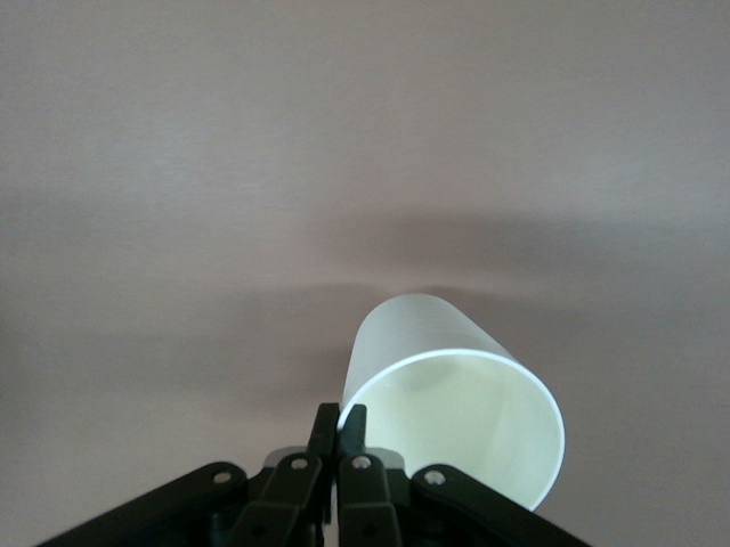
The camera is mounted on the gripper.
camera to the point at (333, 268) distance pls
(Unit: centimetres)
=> 25.1 centimeters.
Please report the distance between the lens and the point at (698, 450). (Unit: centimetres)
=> 27.6 centimeters.
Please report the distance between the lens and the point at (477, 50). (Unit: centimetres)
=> 23.3 centimeters.
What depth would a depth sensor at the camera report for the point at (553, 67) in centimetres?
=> 23.5 centimeters.
